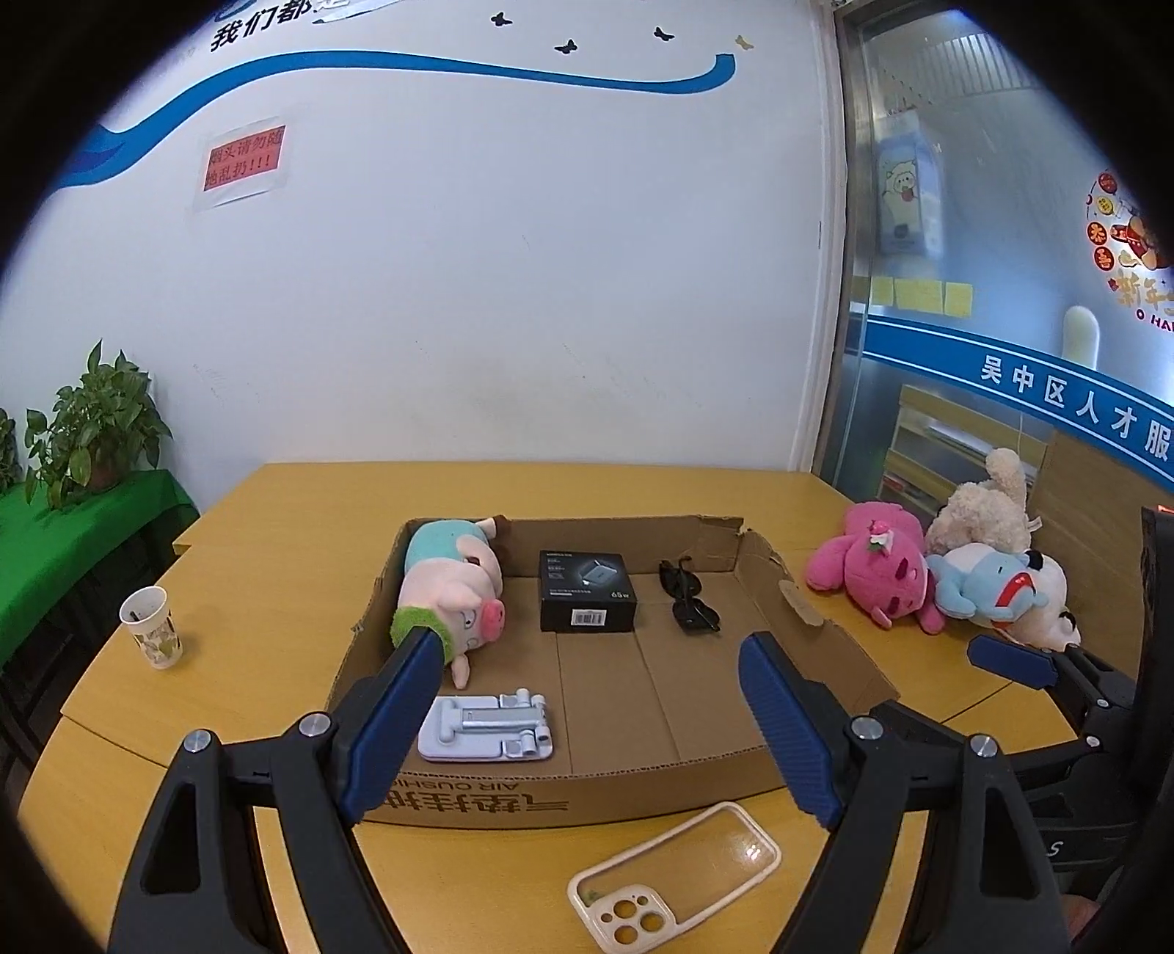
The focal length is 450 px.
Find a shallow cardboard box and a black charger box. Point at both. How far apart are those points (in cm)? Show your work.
Shallow cardboard box: at (470, 797), depth ≈ 23.3 cm
Black charger box: at (585, 600), depth ≈ 46.2 cm
Gap across the image ≈ 11.0 cm
Depth gap = 46.2 − 23.3 = 22.9 cm
Distance = √(gap across the image² + depth gap²) = √(11.0² + 22.9²) = 25.4 cm
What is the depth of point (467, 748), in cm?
31.0
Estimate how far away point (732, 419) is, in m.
1.029
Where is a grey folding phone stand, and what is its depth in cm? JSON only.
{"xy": [485, 729], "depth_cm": 32.4}
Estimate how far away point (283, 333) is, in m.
0.761
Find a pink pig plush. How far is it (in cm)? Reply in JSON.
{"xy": [452, 599], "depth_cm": 36.5}
